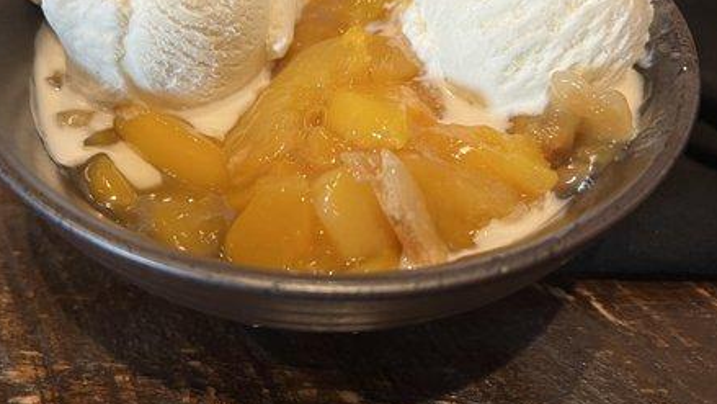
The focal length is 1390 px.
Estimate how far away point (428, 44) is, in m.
0.371
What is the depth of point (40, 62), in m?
0.371
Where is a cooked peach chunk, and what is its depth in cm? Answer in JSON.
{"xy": [492, 156], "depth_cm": 33.0}
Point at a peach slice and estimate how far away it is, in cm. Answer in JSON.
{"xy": [400, 206], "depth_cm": 31.1}
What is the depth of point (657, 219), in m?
0.348
